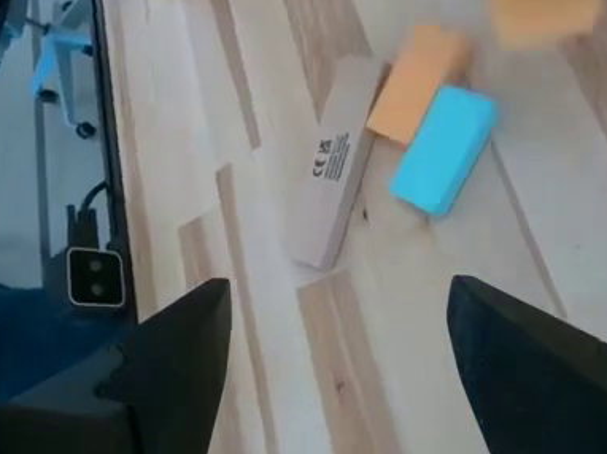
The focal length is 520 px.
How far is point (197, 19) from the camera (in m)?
0.408
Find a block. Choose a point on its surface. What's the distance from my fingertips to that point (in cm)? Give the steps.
Where the fingertips would meet: pixel (342, 301), depth ≈ 10.9 cm
Block: pixel (437, 161), depth ≈ 25.4 cm
Forward = object depth − fingertip depth = 25.4 − 10.9 = 14.5 cm
Right of the fingertips ≈ 6.1 cm
Down from the fingertips ≈ -4.4 cm
Total distance = √(forward² + right² + down²) = √(14.5² + 6.1² + (-4.4)²) = 16.3 cm
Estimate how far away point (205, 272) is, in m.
0.352
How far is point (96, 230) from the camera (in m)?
0.394
